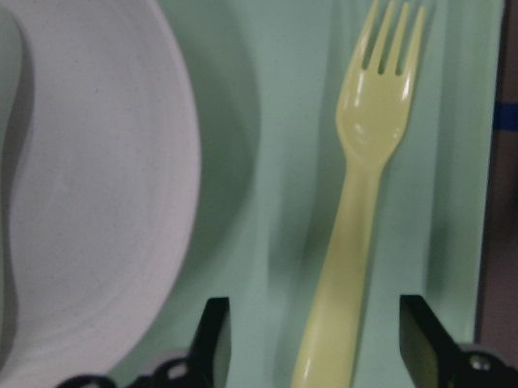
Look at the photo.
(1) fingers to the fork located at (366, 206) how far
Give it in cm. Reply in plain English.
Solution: It's 5 cm.
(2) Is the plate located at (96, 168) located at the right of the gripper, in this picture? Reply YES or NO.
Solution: NO.
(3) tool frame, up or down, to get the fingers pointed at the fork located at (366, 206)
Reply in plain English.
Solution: Move the gripper up.
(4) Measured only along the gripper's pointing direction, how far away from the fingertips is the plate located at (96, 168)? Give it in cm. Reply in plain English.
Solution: Around 2 cm to go.
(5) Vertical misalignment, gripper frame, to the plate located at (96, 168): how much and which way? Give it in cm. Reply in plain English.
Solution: I'd say 5 cm up.
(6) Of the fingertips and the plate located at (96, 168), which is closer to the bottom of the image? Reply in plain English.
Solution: The fingertips are nearer the bottom of the image than the plate located at (96, 168).
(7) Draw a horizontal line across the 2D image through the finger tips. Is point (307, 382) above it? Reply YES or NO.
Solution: NO.
